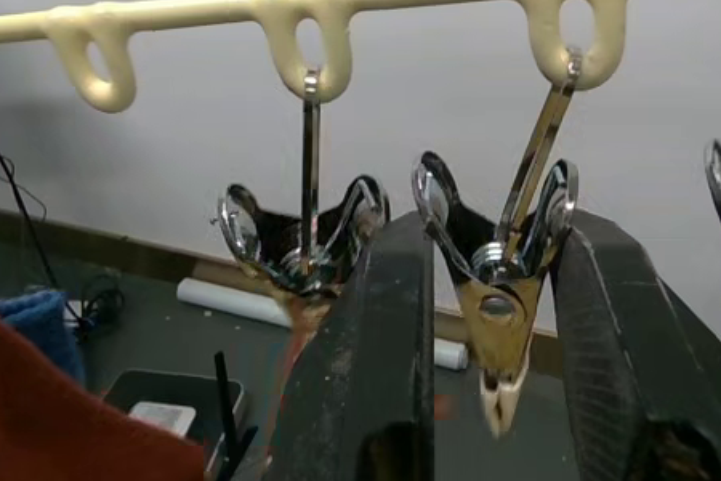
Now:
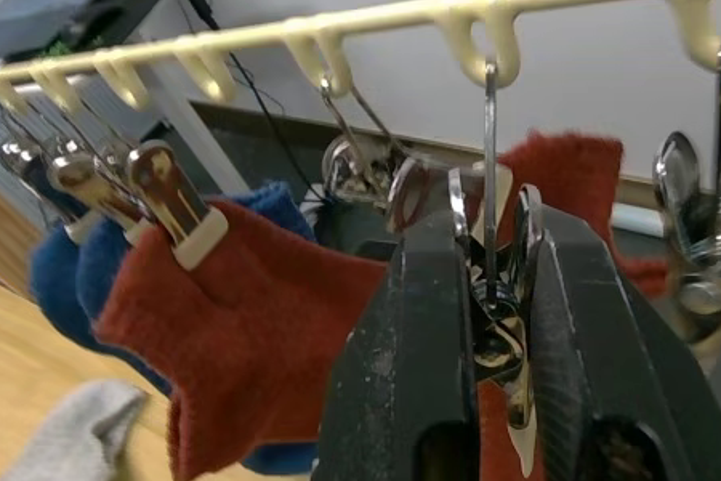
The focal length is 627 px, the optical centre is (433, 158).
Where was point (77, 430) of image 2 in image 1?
out of view
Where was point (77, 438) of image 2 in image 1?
out of view
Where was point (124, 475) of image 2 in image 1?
out of view
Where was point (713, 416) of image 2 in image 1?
on the gripper
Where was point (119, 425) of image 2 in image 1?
out of view
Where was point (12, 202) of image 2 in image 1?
out of view
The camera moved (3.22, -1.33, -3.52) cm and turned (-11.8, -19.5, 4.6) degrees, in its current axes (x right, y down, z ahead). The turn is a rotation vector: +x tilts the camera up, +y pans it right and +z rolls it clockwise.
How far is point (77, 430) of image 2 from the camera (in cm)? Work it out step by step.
In image 1: out of view, so can't triangulate
Depth by eye ≈ 37.9 cm
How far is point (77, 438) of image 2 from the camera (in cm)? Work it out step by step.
In image 1: out of view, so can't triangulate
Depth by eye ≈ 37.6 cm
